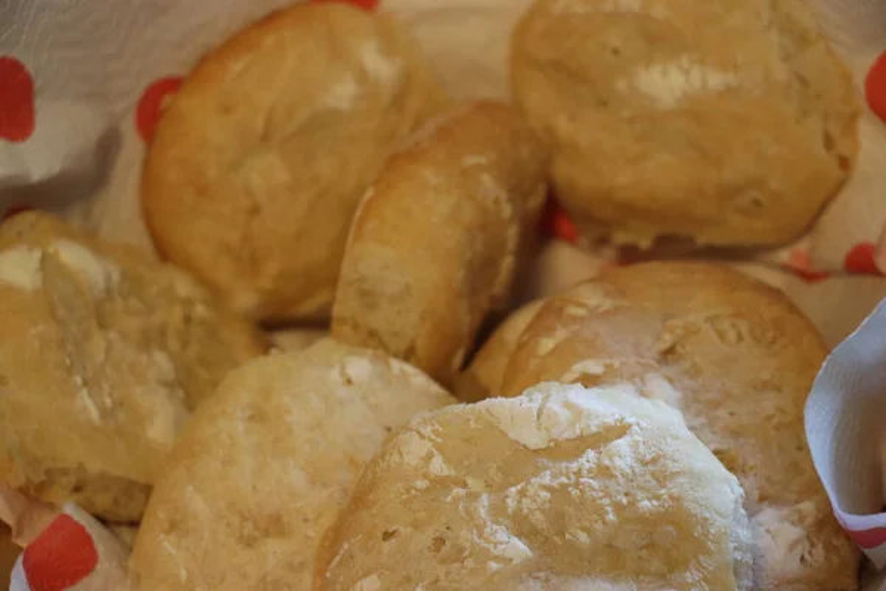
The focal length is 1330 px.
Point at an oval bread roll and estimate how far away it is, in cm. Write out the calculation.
Position in the image: (442, 238)
Edges: (386, 350), (510, 108)
Size in pixels = √((510 − 386)² + (350 − 108)²) = 272 px
Physical size ≈ 7.8 cm
Distance = focal length × physical size / size in pixels = 1330 × 7.8 / 272 = 38.1 cm
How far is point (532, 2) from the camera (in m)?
0.417
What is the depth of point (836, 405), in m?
0.331
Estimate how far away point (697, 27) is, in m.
0.387
